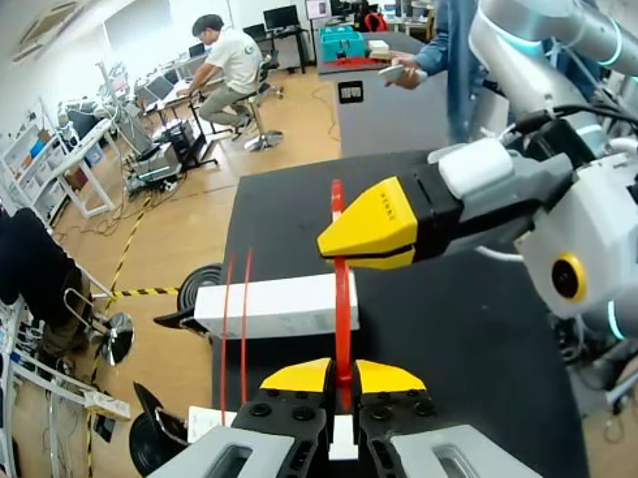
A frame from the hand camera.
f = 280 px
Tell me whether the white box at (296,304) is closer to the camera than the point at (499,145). no
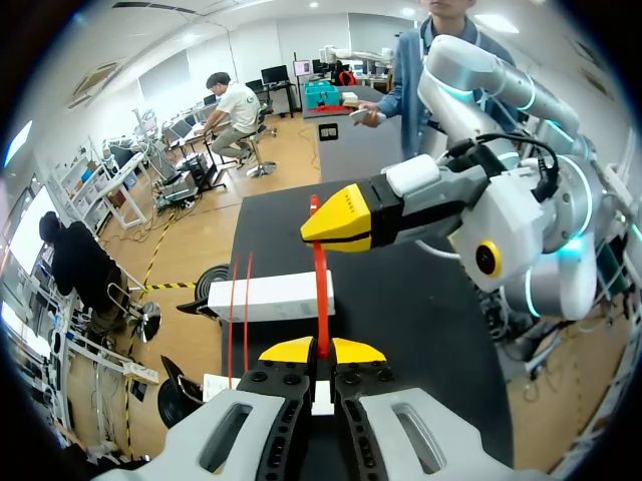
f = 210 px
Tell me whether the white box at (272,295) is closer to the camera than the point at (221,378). no
